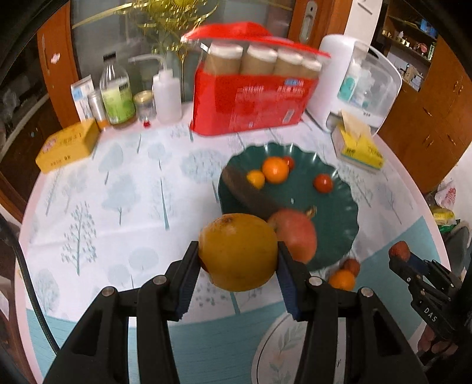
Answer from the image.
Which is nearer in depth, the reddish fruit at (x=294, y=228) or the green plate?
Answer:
Going with the reddish fruit.
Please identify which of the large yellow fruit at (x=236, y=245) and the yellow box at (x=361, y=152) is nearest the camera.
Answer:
The large yellow fruit is in front.
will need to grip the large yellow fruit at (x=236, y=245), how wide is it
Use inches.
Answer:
Best guess: 1.8 in.
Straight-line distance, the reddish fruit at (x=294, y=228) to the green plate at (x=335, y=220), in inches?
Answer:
5.5 in
